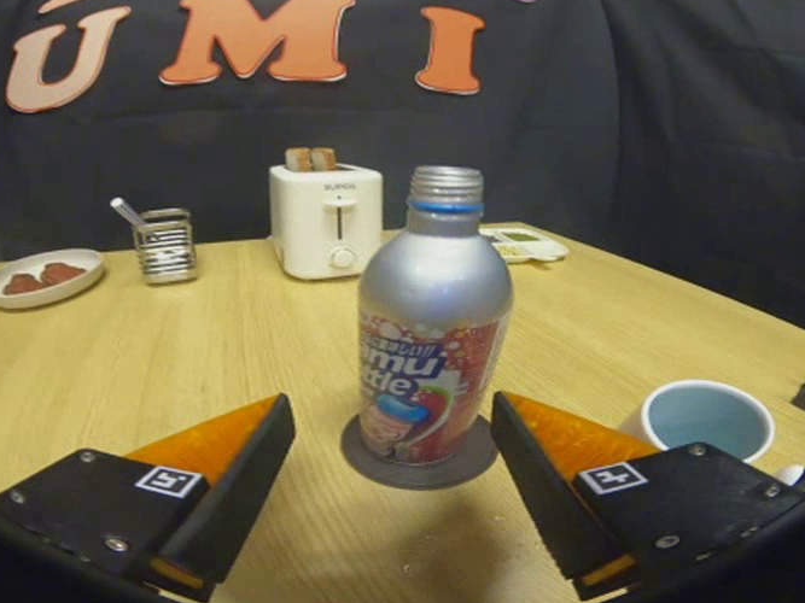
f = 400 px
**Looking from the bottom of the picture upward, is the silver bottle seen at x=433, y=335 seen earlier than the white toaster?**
Yes.

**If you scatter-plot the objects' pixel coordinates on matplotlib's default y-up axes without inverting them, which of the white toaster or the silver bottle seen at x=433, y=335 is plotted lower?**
The white toaster.

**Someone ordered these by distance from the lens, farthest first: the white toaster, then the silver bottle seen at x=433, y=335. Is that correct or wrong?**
Correct.

